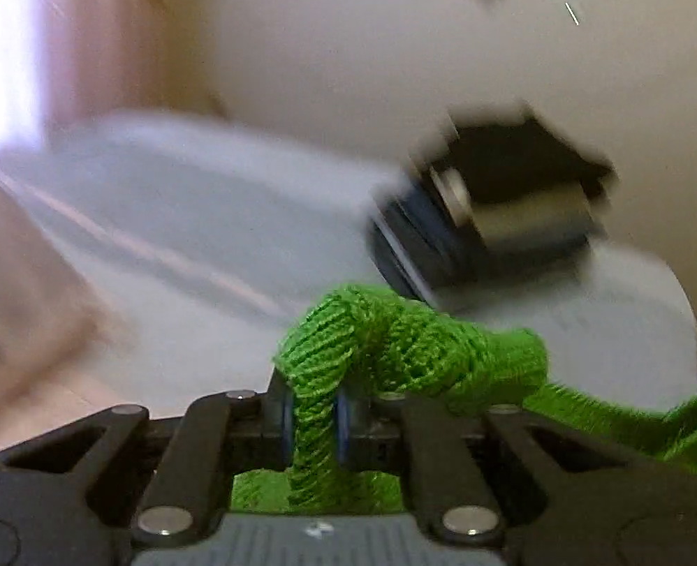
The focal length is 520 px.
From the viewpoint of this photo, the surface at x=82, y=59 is 155.2 cm away.
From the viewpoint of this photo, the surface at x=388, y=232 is 77.1 cm away.
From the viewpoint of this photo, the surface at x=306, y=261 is 79.9 cm away.
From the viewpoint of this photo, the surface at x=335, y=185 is 103.1 cm away.
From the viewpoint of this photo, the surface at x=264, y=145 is 116.2 cm away.
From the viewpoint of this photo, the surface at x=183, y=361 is 60.4 cm away.
